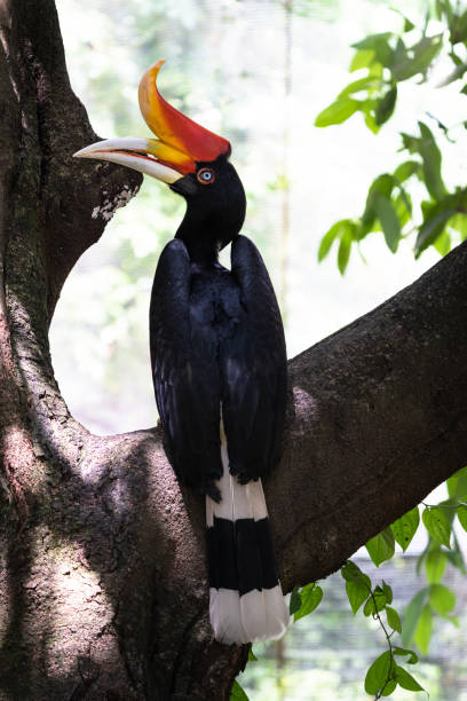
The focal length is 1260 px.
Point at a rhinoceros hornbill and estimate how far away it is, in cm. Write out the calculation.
Position in the image: (213, 359)
Edges: (158, 65), (259, 638)
Apparent size = √((259 − 158)² + (638 − 65)²) = 582 px
Real size ≈ 89.0 cm
Distance = focal length × real size / apparent size = 1260 × 89.0 / 582 = 192.7 cm
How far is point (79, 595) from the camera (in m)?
1.733
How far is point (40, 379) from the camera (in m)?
1.900
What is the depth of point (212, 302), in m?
2.016
